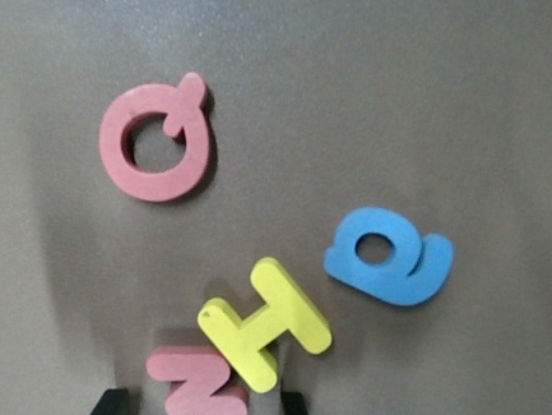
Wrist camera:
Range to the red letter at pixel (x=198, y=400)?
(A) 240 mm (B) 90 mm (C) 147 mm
C
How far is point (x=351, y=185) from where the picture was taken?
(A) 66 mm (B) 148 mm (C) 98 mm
B
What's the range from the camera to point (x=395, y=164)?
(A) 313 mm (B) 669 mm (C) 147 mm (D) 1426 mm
C
